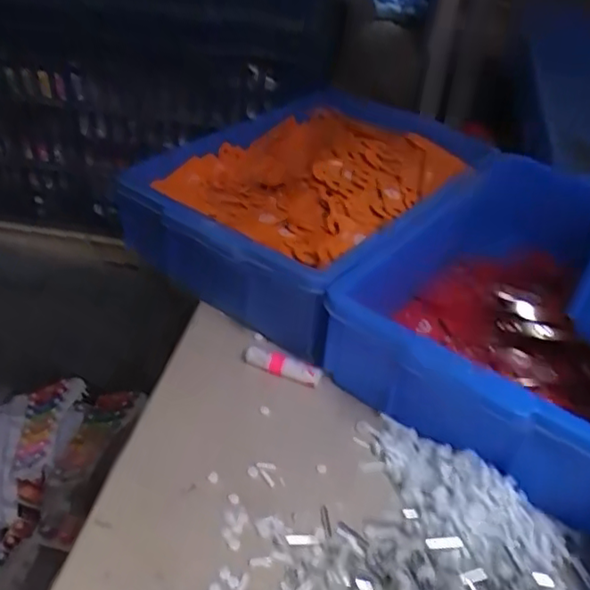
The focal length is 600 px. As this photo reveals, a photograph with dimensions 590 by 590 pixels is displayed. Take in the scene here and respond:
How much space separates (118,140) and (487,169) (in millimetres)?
639

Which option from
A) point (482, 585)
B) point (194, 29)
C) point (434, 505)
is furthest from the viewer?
point (194, 29)

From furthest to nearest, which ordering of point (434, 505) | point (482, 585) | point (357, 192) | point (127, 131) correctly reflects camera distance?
1. point (127, 131)
2. point (357, 192)
3. point (434, 505)
4. point (482, 585)

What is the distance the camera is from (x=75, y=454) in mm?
1130

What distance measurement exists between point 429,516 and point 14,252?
1.06 meters

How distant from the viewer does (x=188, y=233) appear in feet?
1.71

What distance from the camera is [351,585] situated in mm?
377

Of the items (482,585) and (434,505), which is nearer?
(482,585)

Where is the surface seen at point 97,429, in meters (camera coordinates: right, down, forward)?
(-0.384, 0.261, 1.171)

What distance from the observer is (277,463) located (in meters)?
0.45

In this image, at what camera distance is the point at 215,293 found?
1.878ft

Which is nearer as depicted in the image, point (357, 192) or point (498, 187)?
point (357, 192)

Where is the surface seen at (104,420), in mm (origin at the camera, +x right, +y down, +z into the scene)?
(-378, 249, 1197)

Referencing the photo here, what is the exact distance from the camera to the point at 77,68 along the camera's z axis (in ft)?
3.23

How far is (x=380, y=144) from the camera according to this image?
2.489 feet

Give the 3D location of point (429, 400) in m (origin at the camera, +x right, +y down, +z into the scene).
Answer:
(0.096, 0.076, 0.431)

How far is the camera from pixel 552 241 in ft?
2.49

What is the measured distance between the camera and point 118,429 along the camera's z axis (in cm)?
115.5

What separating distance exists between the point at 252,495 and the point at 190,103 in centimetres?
78.8

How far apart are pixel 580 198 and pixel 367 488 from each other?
477mm

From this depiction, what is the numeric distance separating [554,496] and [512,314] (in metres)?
0.22

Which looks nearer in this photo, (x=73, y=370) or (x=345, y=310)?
(x=345, y=310)

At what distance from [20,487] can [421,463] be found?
89.9cm
